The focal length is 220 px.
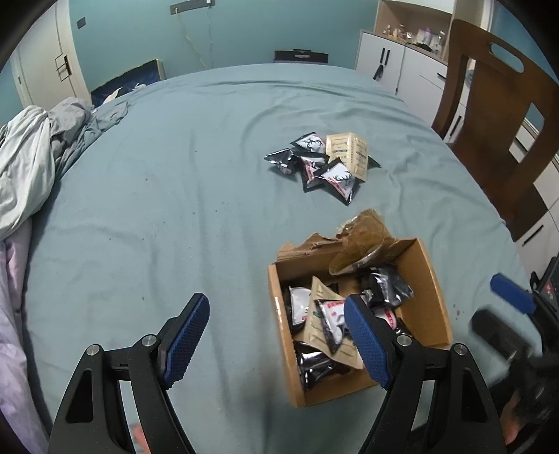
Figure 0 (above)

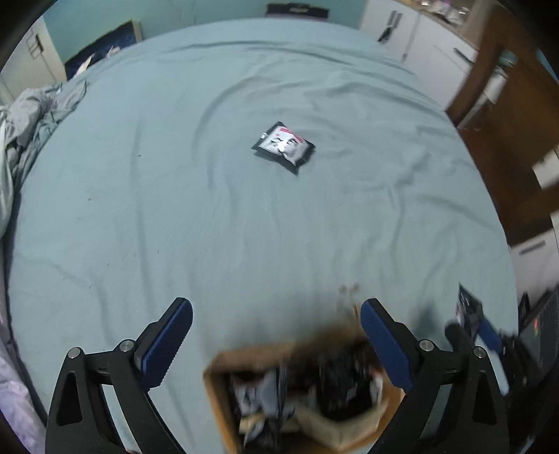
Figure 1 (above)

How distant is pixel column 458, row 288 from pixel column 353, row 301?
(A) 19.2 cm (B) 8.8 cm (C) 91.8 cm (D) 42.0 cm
A

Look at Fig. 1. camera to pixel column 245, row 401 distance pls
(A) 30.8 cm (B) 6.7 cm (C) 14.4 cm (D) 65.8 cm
C

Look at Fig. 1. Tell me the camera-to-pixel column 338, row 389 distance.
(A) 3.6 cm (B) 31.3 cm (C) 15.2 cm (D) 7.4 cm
C

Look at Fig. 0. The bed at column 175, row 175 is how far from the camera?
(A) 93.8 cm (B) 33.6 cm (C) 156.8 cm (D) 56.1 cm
B

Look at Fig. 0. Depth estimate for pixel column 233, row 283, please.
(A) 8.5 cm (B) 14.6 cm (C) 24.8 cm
C

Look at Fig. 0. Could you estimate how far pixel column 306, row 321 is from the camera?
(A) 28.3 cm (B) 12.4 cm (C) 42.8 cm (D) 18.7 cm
D

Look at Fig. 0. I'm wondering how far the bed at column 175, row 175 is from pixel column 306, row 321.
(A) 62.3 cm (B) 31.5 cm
B

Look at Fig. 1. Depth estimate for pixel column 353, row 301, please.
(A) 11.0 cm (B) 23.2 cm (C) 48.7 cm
B

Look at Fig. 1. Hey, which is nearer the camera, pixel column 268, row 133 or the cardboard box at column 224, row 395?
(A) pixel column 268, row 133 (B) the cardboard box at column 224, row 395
B

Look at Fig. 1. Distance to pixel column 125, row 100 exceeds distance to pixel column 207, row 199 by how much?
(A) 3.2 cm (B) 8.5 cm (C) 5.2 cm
C

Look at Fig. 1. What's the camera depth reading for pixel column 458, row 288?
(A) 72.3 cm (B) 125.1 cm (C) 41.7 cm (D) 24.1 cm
D

